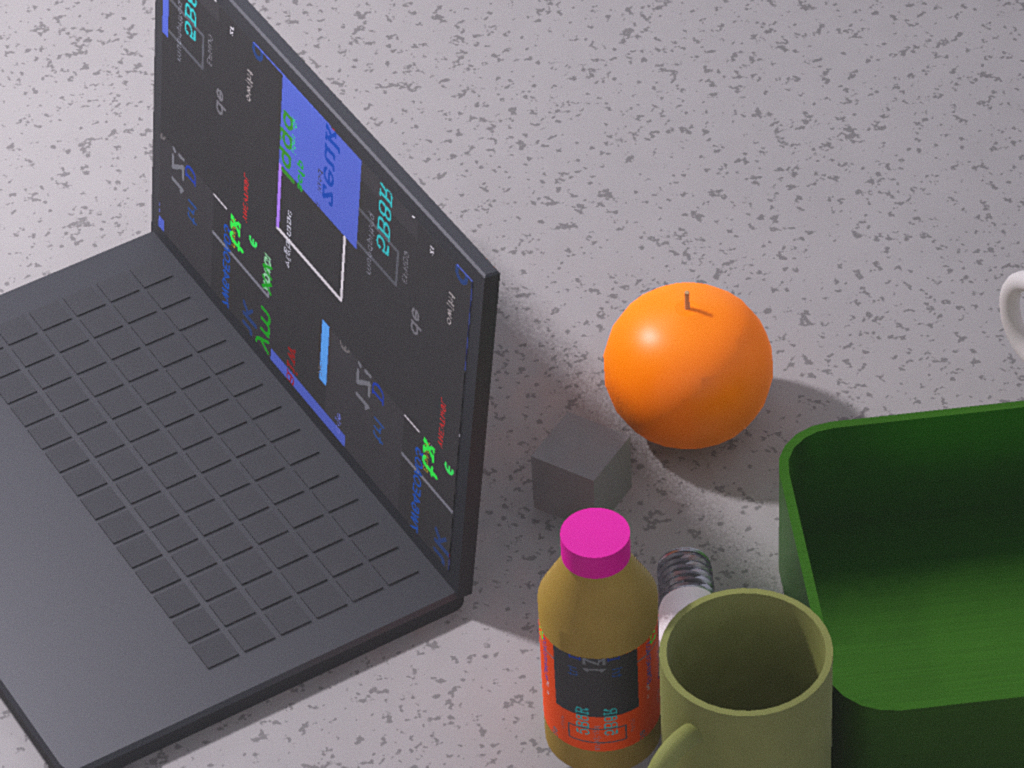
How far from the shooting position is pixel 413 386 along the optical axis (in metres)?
1.836

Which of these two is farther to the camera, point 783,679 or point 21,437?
point 21,437

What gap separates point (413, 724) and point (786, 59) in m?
0.505

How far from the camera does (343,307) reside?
1.878m

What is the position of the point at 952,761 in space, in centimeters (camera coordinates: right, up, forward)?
(19.2, -16.5, 175.5)

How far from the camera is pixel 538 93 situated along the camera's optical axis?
214.1cm

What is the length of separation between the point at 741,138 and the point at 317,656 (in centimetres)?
42.5

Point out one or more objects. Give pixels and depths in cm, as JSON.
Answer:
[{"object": "laptop", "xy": [237, 414], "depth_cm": 195.3}, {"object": "block", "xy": [581, 467], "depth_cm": 188.6}]

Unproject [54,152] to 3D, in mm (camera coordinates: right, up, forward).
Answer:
(-241, 122, 2123)

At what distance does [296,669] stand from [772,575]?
228 millimetres

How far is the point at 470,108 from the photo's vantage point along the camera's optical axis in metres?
2.135

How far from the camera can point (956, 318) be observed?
2.000 m

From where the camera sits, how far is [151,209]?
204.9cm

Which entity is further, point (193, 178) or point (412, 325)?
point (193, 178)

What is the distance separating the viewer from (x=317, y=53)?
7.132 feet

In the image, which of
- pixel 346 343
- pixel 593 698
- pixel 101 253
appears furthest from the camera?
pixel 101 253

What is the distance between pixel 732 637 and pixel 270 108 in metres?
0.345

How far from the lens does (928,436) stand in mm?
1866
